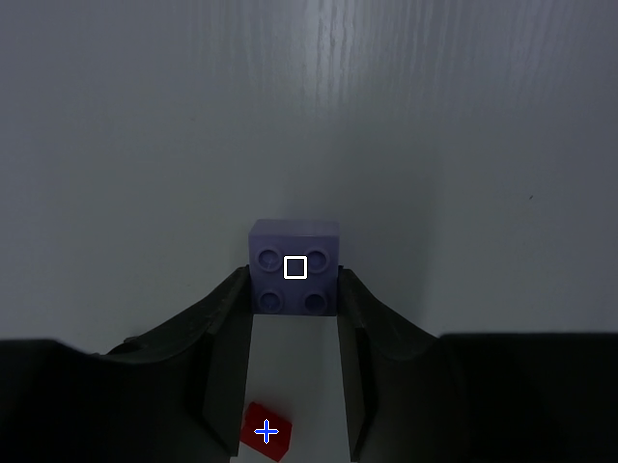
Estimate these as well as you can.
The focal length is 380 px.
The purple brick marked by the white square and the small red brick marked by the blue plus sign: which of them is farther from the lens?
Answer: the small red brick
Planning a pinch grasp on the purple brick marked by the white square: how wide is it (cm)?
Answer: roughly 3.1 cm
